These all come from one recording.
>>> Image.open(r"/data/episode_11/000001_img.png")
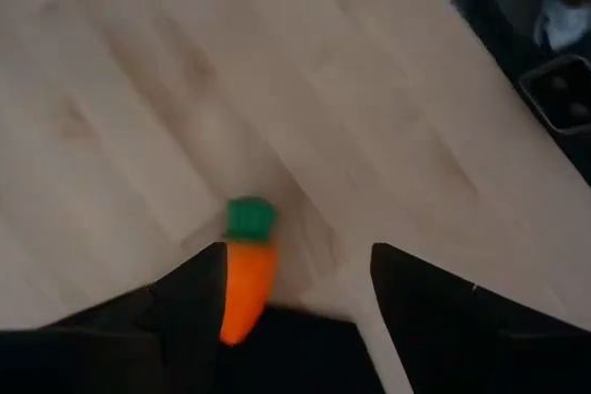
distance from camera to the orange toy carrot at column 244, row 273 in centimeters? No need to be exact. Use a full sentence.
The range from the camera to the orange toy carrot at column 244, row 273 is 21 centimetres.

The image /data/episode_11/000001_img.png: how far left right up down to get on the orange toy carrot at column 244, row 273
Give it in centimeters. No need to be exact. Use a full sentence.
Getting the TCP in line with the orange toy carrot at column 244, row 273 takes 3 centimetres to the left and 6 centimetres down.

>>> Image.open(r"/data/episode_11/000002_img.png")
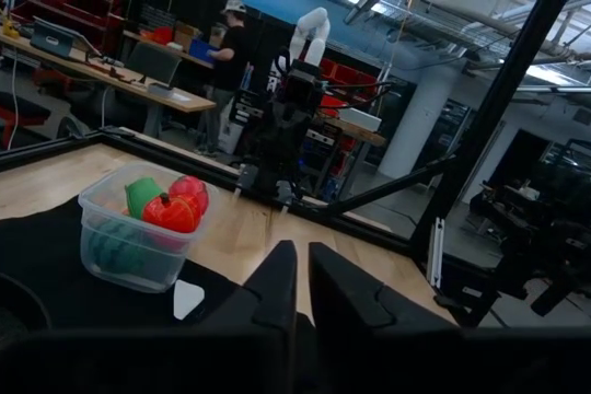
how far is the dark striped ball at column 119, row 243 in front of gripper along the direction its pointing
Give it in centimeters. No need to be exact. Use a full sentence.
The axial distance from the jaws to the dark striped ball at column 119, row 243 is 20 centimetres.

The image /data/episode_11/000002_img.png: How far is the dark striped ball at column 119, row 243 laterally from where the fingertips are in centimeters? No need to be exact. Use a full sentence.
The side-to-side move that centers the gripper on the dark striped ball at column 119, row 243 is 15 centimetres to the left.

